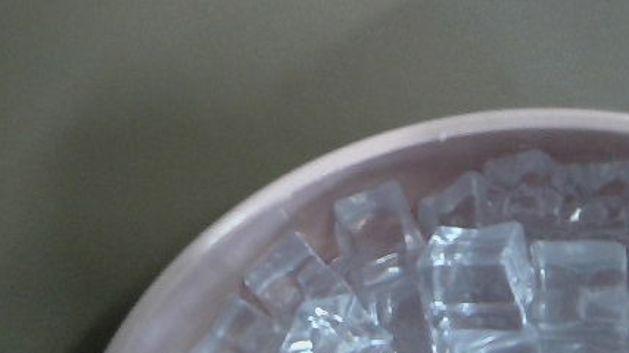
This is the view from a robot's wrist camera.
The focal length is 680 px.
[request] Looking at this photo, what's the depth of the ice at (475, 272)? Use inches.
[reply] ~7 inches
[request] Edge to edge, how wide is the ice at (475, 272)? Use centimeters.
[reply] ~3 centimeters
